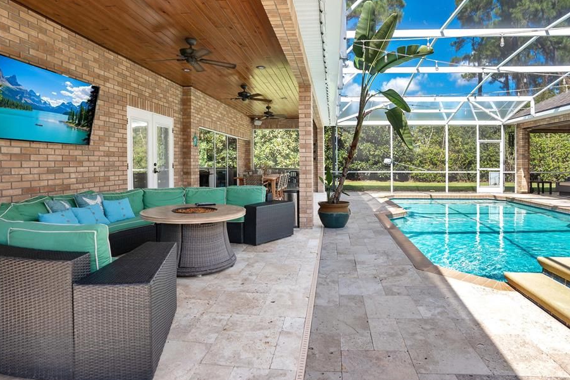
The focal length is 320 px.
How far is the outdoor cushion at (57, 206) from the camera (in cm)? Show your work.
Edge pixels: (45, 206), (69, 203)
Actual size ≈ 26.2 cm
Apparent size = √((69 − 45)² + (206 − 203)²) = 24 px
Depth = focal length × actual size / apparent size = 320 × 26.2 / 24 = 349.3 cm
